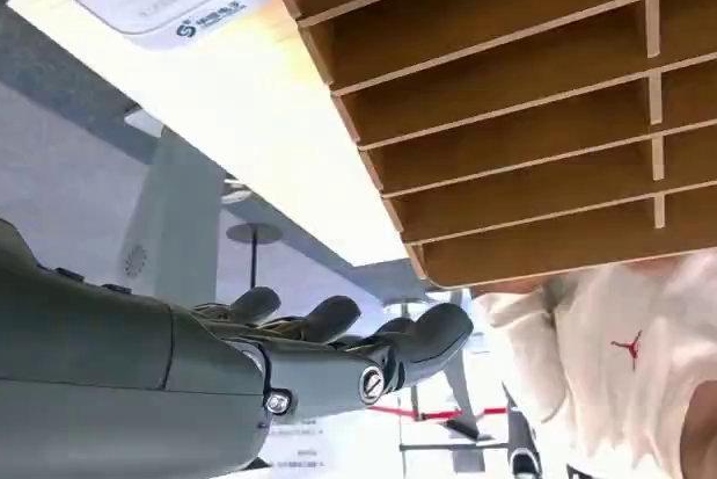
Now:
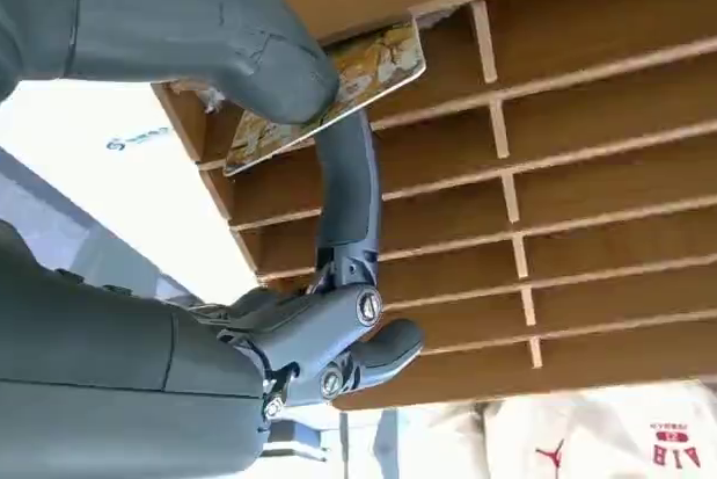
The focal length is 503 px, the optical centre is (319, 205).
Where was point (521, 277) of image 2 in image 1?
[653, 124]
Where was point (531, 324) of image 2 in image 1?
[658, 178]
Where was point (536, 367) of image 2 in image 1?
[659, 228]
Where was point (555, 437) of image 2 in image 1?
[632, 329]
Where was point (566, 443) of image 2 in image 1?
[645, 333]
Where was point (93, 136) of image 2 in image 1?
[170, 23]
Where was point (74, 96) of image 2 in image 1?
out of view
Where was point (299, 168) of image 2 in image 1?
[401, 23]
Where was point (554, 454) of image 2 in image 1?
[631, 345]
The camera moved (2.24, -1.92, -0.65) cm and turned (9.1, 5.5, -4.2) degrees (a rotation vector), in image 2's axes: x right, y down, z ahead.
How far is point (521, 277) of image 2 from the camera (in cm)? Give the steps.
In image 1: (653, 124)
Lens distortion: small
Without the rotation = (653, 124) rotated by (-9.1, -5.5, 4.2) degrees = (587, 228)
Shift in x = 587 - 521 = 66 px
Pixels from centre = 587 - 319 = 268 px
Depth = (focal length · move right - pixels from centre · move ahead) / shift = (503 · 2.24 - 268 · (-0.65)) / 66 = (1126.72 - (-174.2)) / 66 = 1300.92 / 66 = 19.7 cm
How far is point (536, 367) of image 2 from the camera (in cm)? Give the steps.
In image 1: (659, 228)
Lens distortion: small
Without the rotation = (659, 228) rotated by (-9.1, -5.5, 4.2) degrees = (594, 328)
Shift in x = 594 - 536 = 58 px
Pixels from centre = 594 - 319 = 275 px
Depth = (focal length · move right - pixels from centre · move ahead) / shift = (503 · 2.24 - 275 · (-0.65)) / 58 = (1126.72 - (-178.75)) / 58 = 1305.47 / 58 = 22.5 cm
